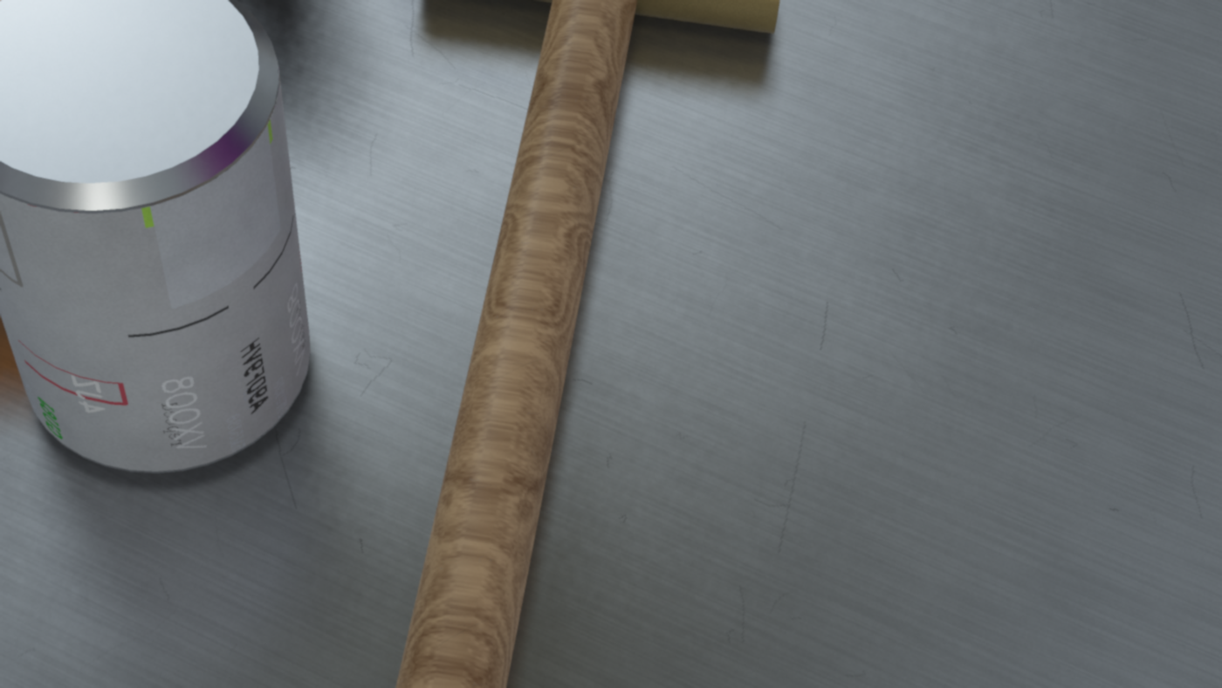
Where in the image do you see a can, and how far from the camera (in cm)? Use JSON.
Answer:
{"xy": [148, 228], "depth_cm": 41.3}

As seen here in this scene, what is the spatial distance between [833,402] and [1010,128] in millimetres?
118

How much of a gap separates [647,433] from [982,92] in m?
0.165

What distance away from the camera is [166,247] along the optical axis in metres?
0.420

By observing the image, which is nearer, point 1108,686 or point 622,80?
point 1108,686

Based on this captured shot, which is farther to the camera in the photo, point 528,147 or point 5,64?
point 528,147

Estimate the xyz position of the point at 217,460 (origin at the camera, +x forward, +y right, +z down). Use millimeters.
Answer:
(490, -99, 29)

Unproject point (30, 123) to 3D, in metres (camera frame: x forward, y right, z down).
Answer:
(0.413, -0.124, -0.047)

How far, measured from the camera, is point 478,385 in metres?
0.486

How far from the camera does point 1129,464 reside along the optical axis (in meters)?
0.510

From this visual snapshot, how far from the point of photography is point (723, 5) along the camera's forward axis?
582 millimetres

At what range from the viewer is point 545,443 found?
48.2 cm

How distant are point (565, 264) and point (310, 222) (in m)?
0.081

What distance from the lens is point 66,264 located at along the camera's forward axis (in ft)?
1.380

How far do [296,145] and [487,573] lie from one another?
167mm

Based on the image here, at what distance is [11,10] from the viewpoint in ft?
1.421

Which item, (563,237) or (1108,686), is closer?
(1108,686)

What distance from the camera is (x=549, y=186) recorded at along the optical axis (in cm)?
52.3
